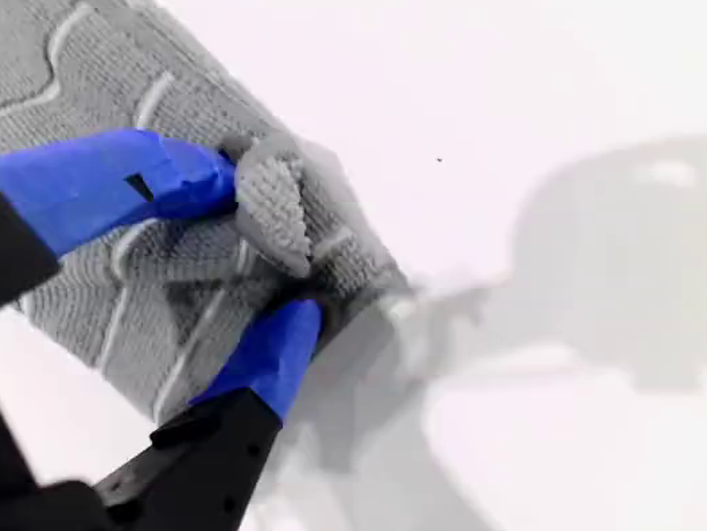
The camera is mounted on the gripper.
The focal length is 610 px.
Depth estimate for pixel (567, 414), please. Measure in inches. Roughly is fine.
I'd estimate 6 in.

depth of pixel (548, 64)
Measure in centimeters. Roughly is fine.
12 cm from the camera.

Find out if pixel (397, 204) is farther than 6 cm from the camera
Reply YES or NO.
YES

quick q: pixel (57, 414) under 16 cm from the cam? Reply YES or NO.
NO

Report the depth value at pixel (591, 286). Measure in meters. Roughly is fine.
It's about 0.14 m away.

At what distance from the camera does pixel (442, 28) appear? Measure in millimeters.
Looks like 125 mm.

